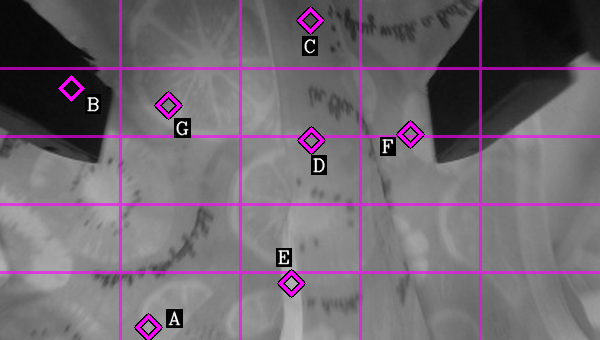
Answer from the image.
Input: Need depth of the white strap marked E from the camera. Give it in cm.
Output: Around 10.8cm.
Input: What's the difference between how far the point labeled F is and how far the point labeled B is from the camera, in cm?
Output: Around 3.2cm.
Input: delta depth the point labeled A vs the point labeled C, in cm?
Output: Around 3.2cm.
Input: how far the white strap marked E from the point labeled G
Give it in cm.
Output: Around 6.9cm.
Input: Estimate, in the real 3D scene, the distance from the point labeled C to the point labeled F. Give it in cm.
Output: Around 4.7cm.
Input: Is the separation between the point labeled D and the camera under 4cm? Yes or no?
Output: No.
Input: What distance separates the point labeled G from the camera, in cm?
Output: Around 10.2cm.
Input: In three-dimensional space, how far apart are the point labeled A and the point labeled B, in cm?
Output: Around 9.5cm.
